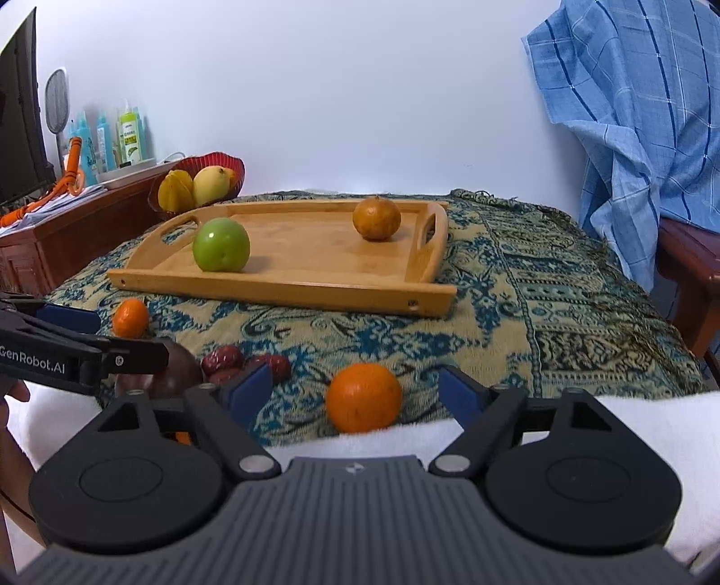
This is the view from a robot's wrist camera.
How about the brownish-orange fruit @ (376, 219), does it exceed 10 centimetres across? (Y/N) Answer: N
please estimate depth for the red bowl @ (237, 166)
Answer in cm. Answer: Around 67.1 centimetres.
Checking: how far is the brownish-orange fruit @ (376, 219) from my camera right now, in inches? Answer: The depth is 14.2 inches.
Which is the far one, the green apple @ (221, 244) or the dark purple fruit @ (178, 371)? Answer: The green apple.
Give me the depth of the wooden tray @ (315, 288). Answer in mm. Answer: 265 millimetres, roughly.
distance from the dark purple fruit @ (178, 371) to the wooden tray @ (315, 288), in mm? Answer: About 124 millimetres, straight-line.
